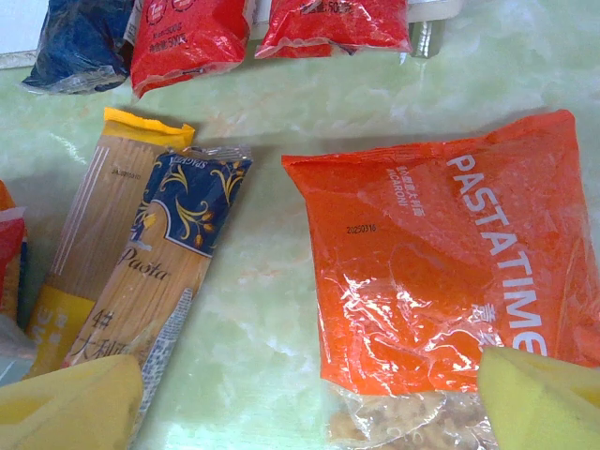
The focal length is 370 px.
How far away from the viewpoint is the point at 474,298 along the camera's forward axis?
18.2 cm

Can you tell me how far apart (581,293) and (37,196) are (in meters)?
0.429

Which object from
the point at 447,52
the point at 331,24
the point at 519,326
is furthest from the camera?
the point at 447,52

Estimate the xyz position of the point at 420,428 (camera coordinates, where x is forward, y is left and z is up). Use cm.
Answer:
(19.3, -6.3, -10.8)

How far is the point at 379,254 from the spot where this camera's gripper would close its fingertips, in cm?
11.4

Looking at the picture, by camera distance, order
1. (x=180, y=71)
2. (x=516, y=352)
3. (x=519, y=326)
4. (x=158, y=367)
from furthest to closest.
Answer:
(x=158, y=367), (x=180, y=71), (x=519, y=326), (x=516, y=352)

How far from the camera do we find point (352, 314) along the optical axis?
0.664 ft

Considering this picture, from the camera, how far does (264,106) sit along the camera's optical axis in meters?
0.307

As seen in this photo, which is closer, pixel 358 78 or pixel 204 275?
pixel 204 275

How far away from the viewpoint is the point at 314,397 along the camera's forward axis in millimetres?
246

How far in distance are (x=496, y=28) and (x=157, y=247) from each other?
0.997 ft

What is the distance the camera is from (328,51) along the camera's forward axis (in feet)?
0.734

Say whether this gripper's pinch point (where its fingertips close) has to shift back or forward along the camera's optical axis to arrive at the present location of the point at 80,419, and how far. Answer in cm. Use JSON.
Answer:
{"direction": "back", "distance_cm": 2.3}

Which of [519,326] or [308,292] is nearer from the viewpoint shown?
[519,326]

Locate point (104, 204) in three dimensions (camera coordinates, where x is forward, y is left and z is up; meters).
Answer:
(0.287, 0.157, 0.016)

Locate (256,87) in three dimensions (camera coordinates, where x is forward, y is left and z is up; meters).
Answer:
(0.313, 0.040, 0.119)

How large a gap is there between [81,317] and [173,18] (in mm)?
218

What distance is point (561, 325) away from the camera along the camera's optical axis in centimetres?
18.1

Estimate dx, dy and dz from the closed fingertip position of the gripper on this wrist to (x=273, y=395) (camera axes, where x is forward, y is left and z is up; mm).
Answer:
(159, 22, -81)

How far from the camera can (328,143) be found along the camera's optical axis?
287 mm

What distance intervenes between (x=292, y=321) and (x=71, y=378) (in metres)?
0.192

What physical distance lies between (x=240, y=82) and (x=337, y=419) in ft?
0.895

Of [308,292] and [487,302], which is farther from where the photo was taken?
[308,292]

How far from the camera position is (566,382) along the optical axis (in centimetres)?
7.0

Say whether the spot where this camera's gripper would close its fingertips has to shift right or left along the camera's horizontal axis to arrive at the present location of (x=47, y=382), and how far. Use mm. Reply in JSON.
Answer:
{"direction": "left", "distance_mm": 55}

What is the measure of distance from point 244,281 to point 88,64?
6.92 inches

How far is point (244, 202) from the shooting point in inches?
11.44
